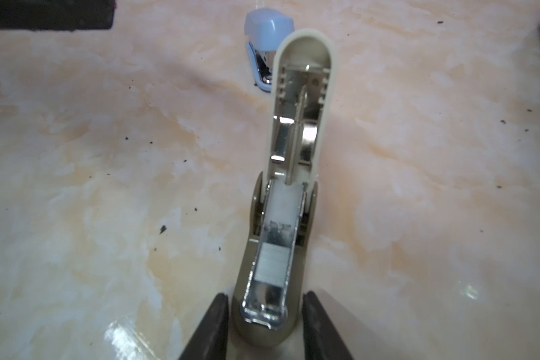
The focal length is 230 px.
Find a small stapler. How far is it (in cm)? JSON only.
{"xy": [270, 279], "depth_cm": 8.8}
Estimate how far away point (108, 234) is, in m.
0.118
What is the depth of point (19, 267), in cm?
11.1
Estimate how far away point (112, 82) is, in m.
0.179
